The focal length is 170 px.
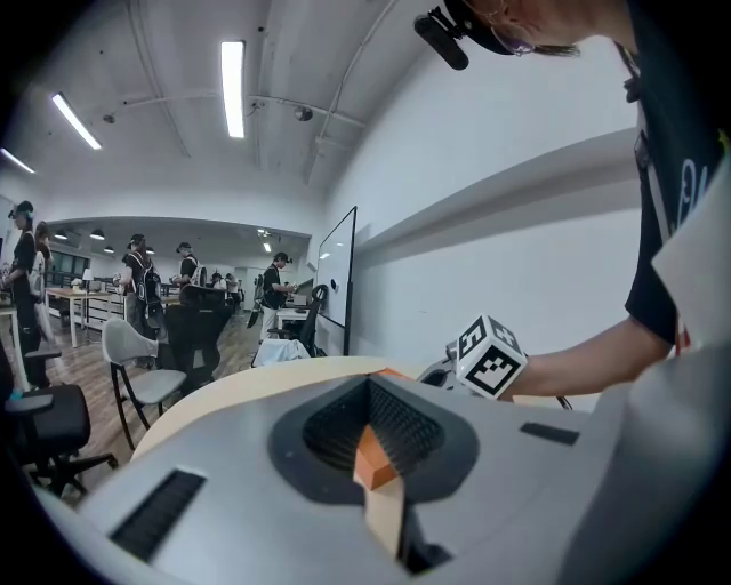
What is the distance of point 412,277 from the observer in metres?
1.05

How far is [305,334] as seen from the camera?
58.54 inches

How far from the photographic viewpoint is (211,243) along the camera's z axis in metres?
4.00

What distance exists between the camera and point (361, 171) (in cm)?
157.2

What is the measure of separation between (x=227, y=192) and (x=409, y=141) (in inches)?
122.23

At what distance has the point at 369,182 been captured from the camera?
1.38m

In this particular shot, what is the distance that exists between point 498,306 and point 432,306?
35.5 centimetres

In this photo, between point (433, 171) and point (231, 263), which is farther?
point (231, 263)

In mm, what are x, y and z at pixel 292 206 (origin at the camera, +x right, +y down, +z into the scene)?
(-1326, -1561, 2814)

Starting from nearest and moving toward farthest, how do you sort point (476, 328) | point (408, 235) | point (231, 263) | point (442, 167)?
1. point (476, 328)
2. point (442, 167)
3. point (408, 235)
4. point (231, 263)

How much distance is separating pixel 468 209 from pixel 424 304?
1.799ft

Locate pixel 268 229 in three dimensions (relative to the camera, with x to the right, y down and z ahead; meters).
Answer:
(-1.697, -1.101, 2.694)

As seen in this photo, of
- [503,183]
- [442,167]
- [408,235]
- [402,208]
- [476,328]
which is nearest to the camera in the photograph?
[476,328]

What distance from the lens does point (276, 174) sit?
2637 millimetres

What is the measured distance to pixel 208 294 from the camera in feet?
3.07

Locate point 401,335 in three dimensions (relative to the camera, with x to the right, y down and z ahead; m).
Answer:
(0.234, 0.287, 1.100)

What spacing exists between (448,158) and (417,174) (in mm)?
217

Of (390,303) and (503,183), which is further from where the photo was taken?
(390,303)

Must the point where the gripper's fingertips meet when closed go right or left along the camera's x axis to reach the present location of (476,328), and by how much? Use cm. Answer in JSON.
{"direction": "right", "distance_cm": 13.5}

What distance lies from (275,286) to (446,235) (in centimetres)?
232.3

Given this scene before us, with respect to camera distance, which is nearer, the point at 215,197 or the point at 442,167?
the point at 442,167

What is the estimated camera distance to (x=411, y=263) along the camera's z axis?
1070mm

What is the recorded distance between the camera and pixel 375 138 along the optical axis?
135.6 cm

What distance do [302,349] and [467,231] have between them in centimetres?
144.8

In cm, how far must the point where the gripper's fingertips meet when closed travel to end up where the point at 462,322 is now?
75.8

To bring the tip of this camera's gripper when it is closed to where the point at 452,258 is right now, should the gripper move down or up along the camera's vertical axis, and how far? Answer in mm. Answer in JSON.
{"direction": "up", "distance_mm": 218}

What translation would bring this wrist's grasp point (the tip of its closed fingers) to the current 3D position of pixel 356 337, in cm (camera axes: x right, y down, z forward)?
(-9.8, 41.1, 159.1)
